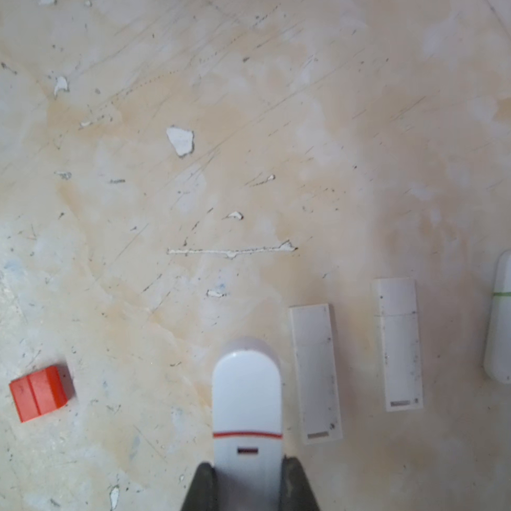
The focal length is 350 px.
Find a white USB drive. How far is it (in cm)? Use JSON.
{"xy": [247, 402], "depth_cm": 8.7}
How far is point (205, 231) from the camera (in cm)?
15.9
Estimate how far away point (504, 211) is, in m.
0.176
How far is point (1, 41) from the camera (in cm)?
15.2
